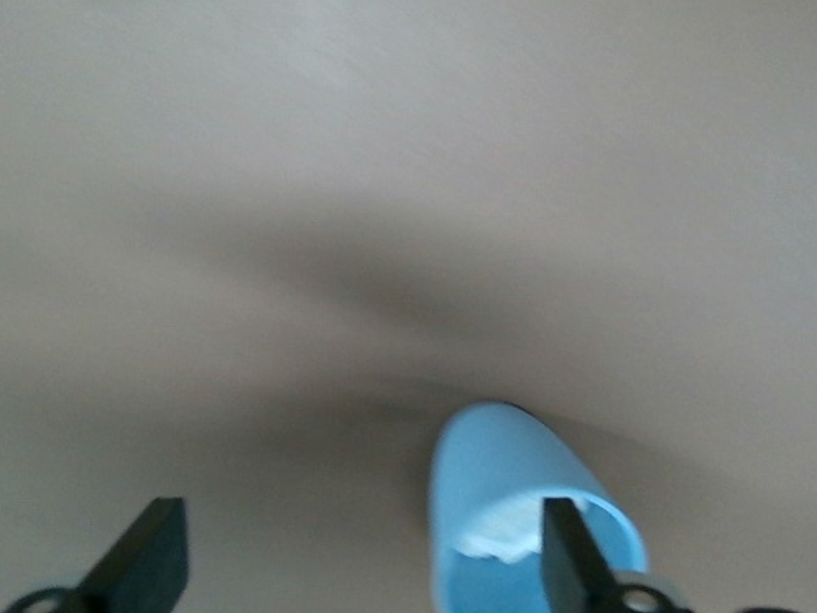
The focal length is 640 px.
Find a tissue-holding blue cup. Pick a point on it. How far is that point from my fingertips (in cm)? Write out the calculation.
Where the fingertips would meet: pixel (364, 514), depth ≈ 16.4 cm
Tissue-holding blue cup: pixel (500, 462), depth ≈ 25.9 cm
Forward = object depth − fingertip depth = 25.9 − 16.4 = 9.5 cm
Right of the fingertips ≈ 4.9 cm
Down from the fingertips ≈ 1.5 cm
Distance = √(forward² + right² + down²) = √(9.5² + 4.9² + 1.5²) = 10.8 cm
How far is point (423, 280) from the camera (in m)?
0.313
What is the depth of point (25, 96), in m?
0.285
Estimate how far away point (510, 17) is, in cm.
28.8
